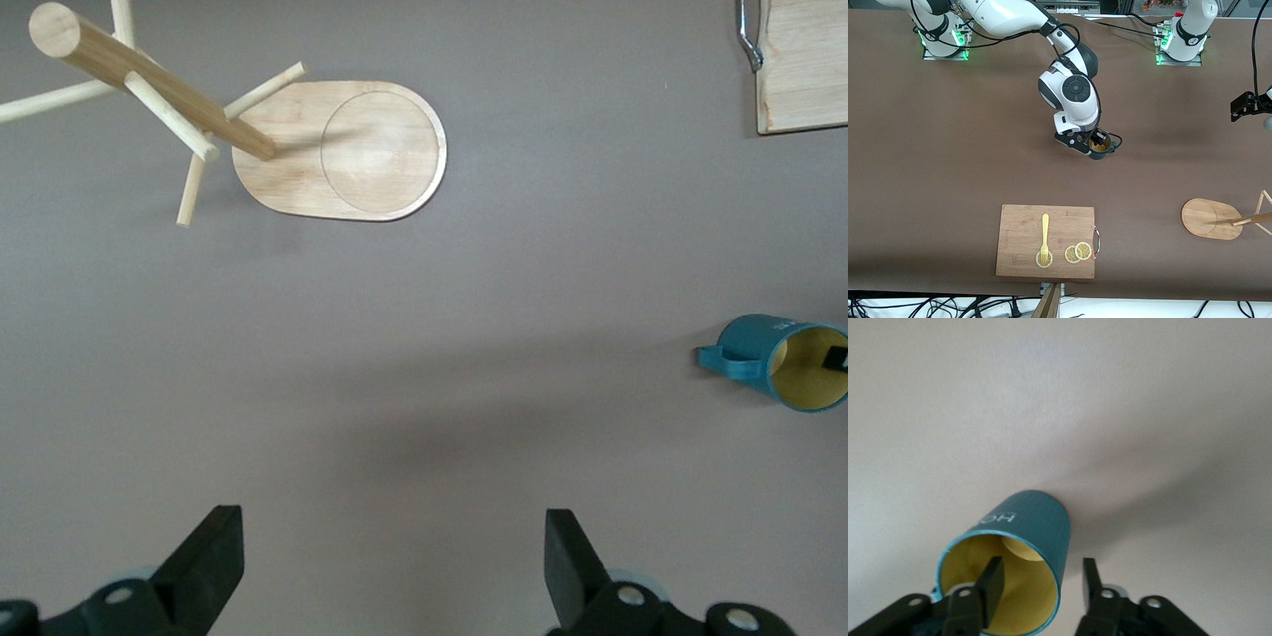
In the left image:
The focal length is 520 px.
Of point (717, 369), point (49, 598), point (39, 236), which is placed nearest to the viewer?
point (717, 369)

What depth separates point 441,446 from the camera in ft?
1.87

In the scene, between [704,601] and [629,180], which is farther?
[704,601]

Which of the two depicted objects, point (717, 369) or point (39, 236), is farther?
point (39, 236)

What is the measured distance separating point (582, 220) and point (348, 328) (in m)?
0.27

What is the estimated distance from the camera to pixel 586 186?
0.52 metres

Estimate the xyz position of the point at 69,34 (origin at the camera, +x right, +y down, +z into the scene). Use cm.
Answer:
(-17.0, -13.7, 24.2)

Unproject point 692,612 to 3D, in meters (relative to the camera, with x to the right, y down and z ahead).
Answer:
(0.305, 0.334, 0.587)

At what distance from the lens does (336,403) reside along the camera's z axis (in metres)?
0.57

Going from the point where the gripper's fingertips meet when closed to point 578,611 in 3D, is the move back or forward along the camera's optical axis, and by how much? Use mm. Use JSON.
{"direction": "back", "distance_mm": 49}

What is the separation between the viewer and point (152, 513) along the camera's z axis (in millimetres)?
592

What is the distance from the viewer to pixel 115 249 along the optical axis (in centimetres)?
55.0

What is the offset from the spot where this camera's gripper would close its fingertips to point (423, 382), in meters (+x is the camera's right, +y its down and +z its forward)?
(0.005, 0.001, 0.395)

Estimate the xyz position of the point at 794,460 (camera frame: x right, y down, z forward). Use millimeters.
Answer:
(403, 150, 559)

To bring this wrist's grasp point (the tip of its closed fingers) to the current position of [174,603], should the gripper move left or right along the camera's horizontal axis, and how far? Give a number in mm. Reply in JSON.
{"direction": "left", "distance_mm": 46}

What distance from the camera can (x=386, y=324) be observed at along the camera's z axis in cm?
55.2

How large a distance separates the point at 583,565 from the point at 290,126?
1.656 ft

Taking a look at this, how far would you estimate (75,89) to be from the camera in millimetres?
293

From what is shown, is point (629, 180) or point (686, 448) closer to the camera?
point (629, 180)

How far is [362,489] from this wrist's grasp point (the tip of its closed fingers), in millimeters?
438

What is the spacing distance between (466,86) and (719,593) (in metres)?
0.62

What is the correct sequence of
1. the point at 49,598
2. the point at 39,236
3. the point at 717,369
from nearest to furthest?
1. the point at 717,369
2. the point at 39,236
3. the point at 49,598

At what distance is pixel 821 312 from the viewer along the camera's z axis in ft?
1.76

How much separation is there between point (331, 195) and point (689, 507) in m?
0.52

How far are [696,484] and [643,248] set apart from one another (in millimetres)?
270

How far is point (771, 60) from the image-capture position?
486 mm

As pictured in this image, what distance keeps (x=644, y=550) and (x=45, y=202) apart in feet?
2.50
